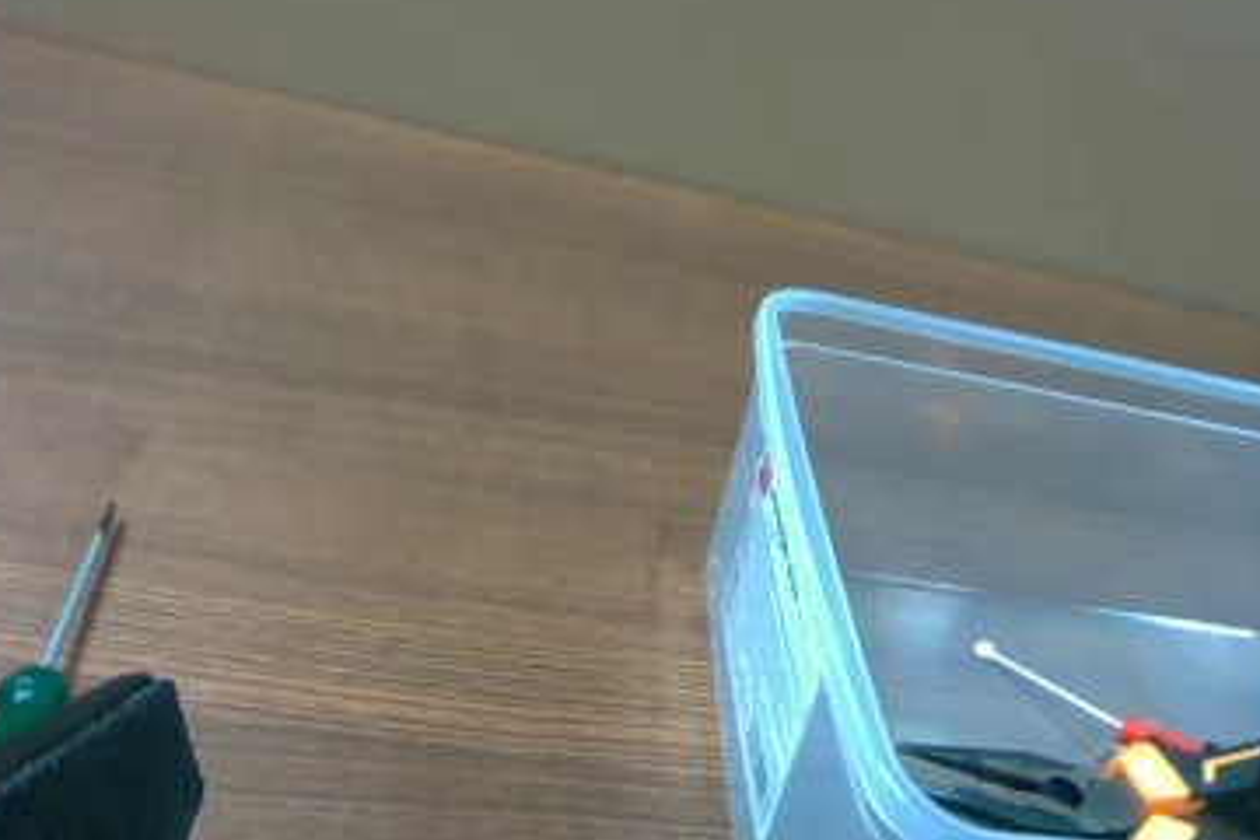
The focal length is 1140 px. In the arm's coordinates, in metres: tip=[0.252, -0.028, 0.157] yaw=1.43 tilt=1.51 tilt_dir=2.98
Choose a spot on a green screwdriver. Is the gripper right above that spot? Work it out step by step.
Green screwdriver: at (15, 698)
Going straight down, the gripper lands: below the picture
Gap right in the picture ~ -0.119 m
Gap up in the picture ~ 0.111 m
Picture right, in the arm's axes = (cos(yaw), sin(yaw)) = (cos(1.43), sin(1.43)) = (0.140, 0.990)
Picture up, in the arm's axes = (-sin(yaw), cos(yaw)) = (-0.990, 0.140)
Move = gap right * picture right + gap up * picture up = -0.119 * (0.140, 0.990) + 0.111 * (-0.990, 0.140) = (-0.127, -0.102) m
Goal = tip + move = (0.252, -0.028) + (-0.127, -0.102) = (0.125, -0.130) m
Length of the move = sqrt((-0.127)**2 + (-0.102)**2) = 0.163 m
Lined up (within 0.02 m)? 0.163 >= 0.02, so no
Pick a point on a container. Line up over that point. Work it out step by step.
Container: at (1191, 533)
Going straight down, the gripper lands: below the picture
Gap right in the picture ~ 0.205 m
Gap up in the picture ~ 0.243 m
Picture right, in the arm's axes = (cos(yaw), sin(yaw)) = (cos(1.43), sin(1.43)) = (0.140, 0.990)
Picture up, in the arm's axes = (-sin(yaw), cos(yaw)) = (-0.990, 0.140)
Move = gap right * picture right + gap up * picture up = 0.205 * (0.140, 0.990) + 0.243 * (-0.990, 0.140) = (-0.212, 0.237) m
Goal = tip + move = (0.252, -0.028) + (-0.212, 0.237) = (0.040, 0.209) m
Length of the move = sqrt((-0.212)**2 + 0.237**2) = 0.318 m
Lined up before the move (within 0.02 m)? 0.318 >= 0.02, so no
